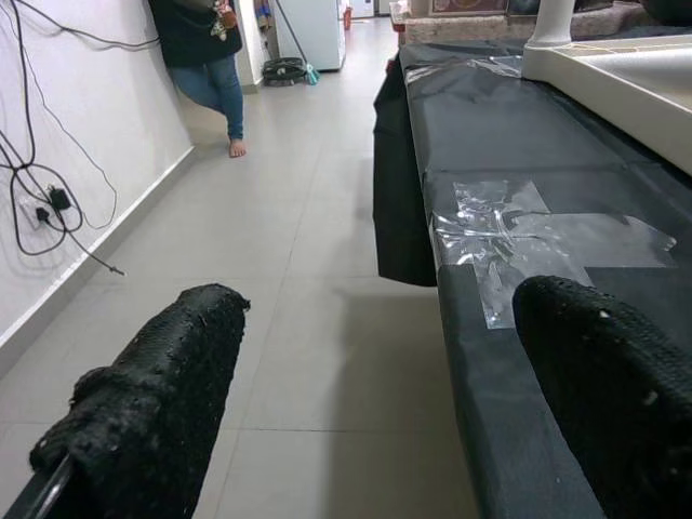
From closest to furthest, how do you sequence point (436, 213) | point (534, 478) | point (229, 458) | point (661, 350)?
point (661, 350)
point (534, 478)
point (436, 213)
point (229, 458)

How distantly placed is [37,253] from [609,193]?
1.304 m

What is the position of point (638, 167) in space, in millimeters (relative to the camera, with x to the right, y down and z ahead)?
(203, -63, 292)

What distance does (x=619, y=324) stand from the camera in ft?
0.229

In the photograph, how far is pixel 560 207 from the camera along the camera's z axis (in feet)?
0.837

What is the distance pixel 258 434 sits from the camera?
848 millimetres

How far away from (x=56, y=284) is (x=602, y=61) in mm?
1338

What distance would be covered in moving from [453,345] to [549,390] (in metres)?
0.096

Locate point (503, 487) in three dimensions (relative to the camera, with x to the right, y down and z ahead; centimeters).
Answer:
(4.9, 7.0, 13.0)

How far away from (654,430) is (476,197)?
23.2cm

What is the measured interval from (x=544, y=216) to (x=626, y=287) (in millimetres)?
69

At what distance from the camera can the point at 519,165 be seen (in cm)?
30.8

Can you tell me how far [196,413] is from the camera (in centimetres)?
7.1

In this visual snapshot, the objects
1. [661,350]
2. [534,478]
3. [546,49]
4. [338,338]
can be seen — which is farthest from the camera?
[338,338]

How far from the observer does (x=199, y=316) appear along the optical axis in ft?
0.258

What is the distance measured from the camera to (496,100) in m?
0.433

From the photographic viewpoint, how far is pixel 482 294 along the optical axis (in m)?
0.200

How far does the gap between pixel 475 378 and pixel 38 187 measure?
1315mm

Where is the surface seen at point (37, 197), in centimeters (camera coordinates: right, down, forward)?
(-80.4, -16.3, 113.2)

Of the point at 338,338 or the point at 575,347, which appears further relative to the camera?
the point at 338,338

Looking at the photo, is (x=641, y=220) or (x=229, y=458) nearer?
(x=641, y=220)

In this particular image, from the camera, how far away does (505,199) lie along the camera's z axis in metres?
0.271
